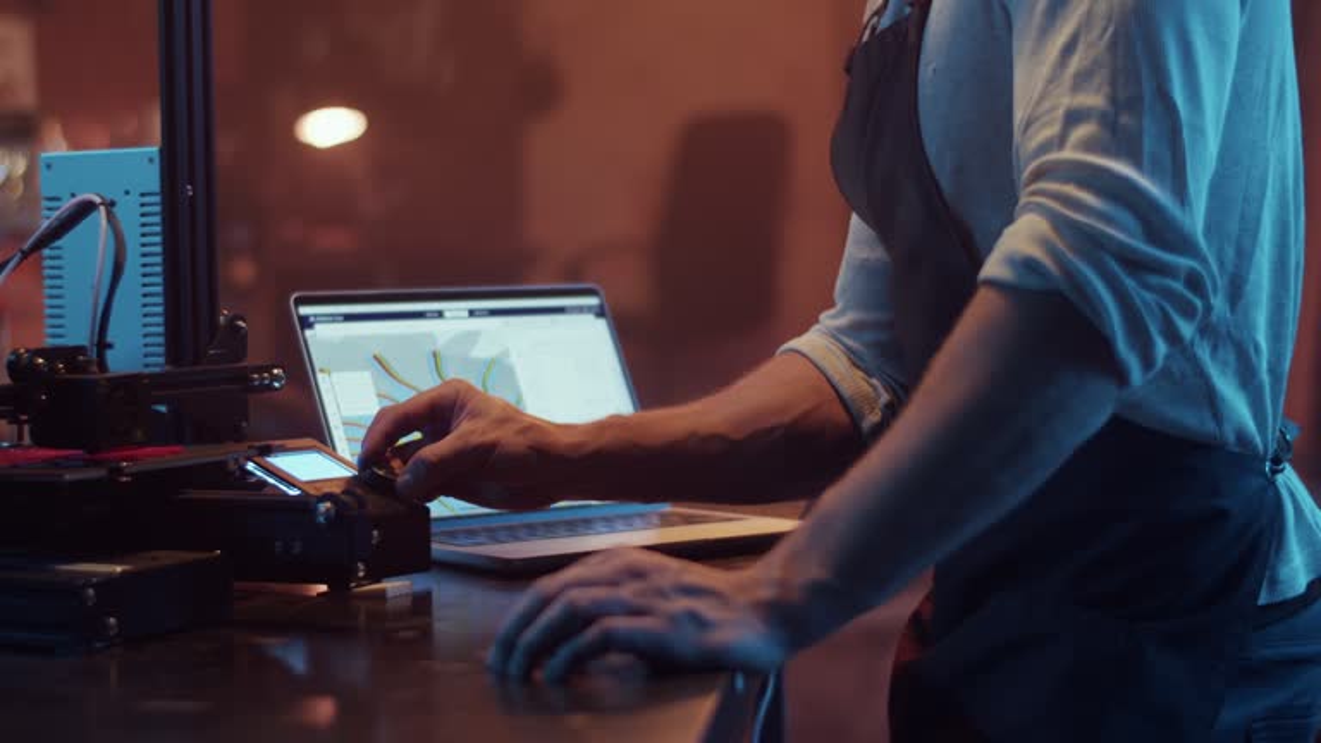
Distance of the laptop at (511, 368) from the lens in feet? Answer in JSON. -> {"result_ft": 5.6}
